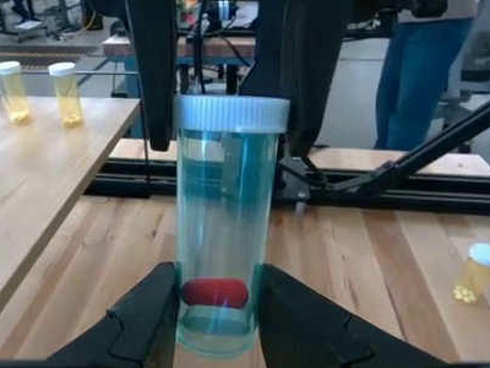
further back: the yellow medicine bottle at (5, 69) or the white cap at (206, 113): the yellow medicine bottle
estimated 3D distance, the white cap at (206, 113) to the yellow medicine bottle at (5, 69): 16.0 inches
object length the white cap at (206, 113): 1.0 inches
